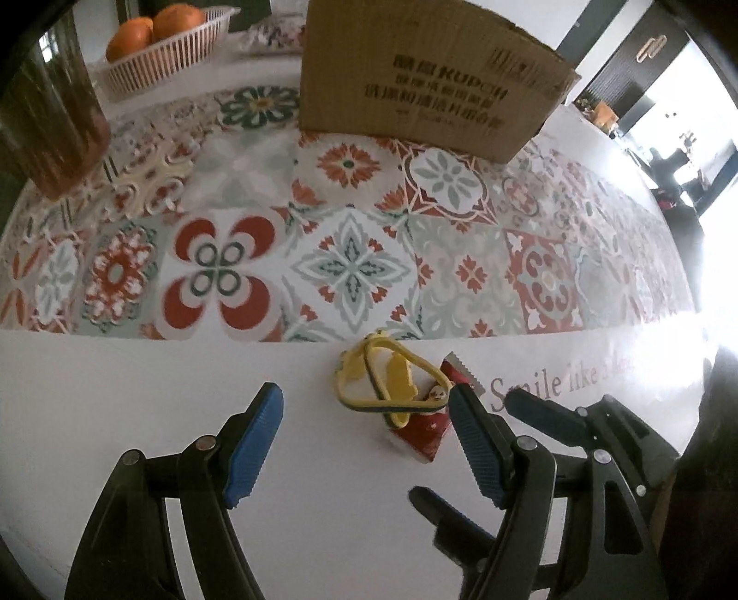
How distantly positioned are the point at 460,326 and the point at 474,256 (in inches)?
2.44

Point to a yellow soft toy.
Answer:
(383, 383)

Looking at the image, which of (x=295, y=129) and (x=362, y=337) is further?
(x=295, y=129)

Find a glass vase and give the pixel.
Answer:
(51,116)

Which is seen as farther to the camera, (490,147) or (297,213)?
(490,147)

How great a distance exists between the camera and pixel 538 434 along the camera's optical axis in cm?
18.1

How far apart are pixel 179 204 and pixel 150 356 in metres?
0.119

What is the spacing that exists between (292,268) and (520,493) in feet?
0.563

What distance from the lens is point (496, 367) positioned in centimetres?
19.0

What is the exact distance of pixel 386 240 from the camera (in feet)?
0.659

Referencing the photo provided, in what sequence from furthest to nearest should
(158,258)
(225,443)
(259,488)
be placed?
1. (158,258)
2. (259,488)
3. (225,443)

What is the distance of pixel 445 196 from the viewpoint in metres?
0.227

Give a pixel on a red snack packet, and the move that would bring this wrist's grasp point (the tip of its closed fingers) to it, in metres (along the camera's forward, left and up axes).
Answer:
(422, 432), offset (0.021, -0.033, -0.033)

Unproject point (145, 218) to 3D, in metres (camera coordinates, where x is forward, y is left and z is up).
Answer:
(0.168, 0.178, 0.077)

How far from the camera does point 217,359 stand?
15.5 cm

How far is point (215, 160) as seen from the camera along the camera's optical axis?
195mm

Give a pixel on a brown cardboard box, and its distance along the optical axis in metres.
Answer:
[425,79], 0.166 metres

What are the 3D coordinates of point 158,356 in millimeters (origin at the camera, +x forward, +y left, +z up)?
(146, 134, -28)

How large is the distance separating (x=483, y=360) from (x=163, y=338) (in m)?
0.219

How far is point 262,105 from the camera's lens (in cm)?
22.5

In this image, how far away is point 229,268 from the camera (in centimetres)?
17.2

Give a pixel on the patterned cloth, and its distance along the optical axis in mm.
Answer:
(351, 273), 188 mm
